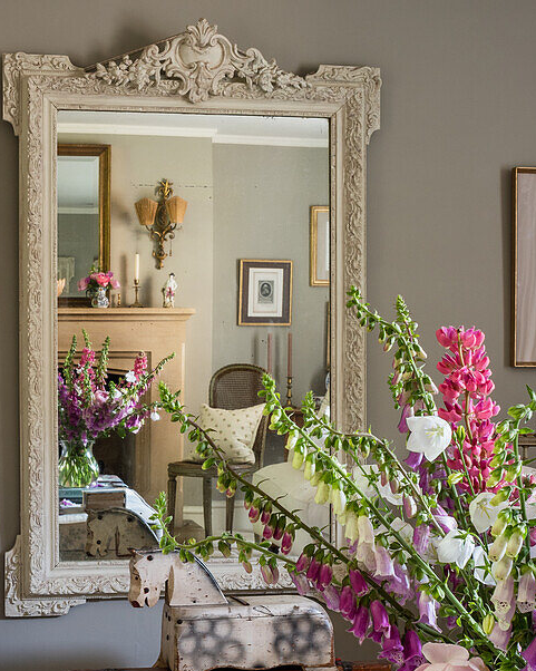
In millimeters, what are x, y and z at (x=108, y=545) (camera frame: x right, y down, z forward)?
(-508, 670, 3604)

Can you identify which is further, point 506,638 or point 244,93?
point 244,93

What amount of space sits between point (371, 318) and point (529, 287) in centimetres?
281

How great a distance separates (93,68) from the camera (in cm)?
367

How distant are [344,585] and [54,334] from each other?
2.45 metres

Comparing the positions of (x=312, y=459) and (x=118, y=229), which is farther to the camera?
(x=118, y=229)

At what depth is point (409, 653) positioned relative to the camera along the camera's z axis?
131 centimetres

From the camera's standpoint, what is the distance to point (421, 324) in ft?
13.0

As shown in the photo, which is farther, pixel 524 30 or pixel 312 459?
pixel 524 30

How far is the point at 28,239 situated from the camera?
3551mm

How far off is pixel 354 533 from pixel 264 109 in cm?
275

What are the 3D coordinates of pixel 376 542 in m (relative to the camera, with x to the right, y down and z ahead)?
(0.12, 0.22, 1.22)

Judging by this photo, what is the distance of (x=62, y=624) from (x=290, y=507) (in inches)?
99.8

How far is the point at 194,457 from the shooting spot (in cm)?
369

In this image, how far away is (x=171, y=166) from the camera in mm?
3703

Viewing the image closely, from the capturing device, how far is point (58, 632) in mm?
3582

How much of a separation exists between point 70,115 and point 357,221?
0.97 metres

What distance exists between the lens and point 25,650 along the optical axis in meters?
3.55

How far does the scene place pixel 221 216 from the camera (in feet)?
12.3

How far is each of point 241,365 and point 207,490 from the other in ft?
1.38

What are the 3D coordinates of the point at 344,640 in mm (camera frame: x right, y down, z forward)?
(259, 1019, 3791)
